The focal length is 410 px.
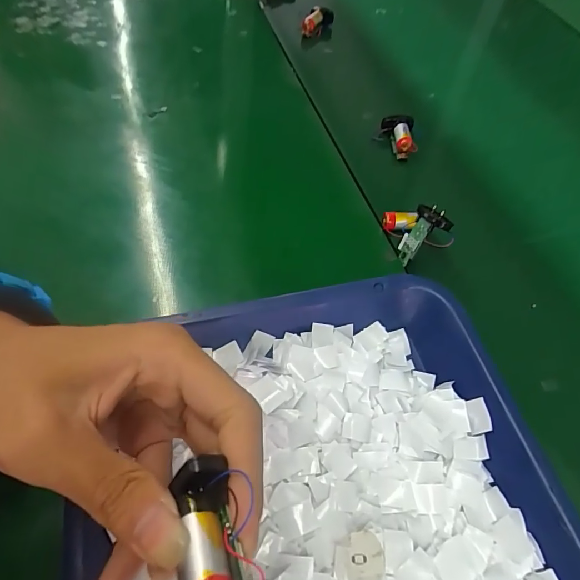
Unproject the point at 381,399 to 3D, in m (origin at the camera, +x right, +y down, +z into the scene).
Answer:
(0.058, 0.070, 0.258)

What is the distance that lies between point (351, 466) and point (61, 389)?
0.163 m

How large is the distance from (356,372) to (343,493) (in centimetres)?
7.2

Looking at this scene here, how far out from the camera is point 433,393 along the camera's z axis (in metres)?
0.262

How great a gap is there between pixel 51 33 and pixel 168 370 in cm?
55.8

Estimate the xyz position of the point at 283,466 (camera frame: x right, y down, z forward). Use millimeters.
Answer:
(-4, 100, 231)

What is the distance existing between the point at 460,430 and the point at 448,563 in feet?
0.233

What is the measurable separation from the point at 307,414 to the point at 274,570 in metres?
0.081

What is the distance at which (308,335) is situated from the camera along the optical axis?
0.276m

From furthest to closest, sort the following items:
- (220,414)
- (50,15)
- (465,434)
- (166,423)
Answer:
(50,15) → (465,434) → (166,423) → (220,414)

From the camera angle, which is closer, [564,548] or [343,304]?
[564,548]

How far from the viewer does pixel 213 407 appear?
0.480 feet

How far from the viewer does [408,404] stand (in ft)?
0.855

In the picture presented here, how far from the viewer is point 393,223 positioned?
1.168 feet

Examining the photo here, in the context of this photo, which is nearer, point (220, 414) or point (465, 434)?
point (220, 414)

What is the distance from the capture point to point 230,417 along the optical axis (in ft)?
0.477

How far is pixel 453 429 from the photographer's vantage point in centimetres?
24.9

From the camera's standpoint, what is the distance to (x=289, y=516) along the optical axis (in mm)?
219

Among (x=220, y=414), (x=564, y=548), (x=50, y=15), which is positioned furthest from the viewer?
(x=50, y=15)

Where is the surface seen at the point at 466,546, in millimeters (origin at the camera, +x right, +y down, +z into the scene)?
(95, 138, 218)

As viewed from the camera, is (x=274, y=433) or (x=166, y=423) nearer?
(x=166, y=423)

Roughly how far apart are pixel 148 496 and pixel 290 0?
2.370 feet

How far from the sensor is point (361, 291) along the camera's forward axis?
0.282 m
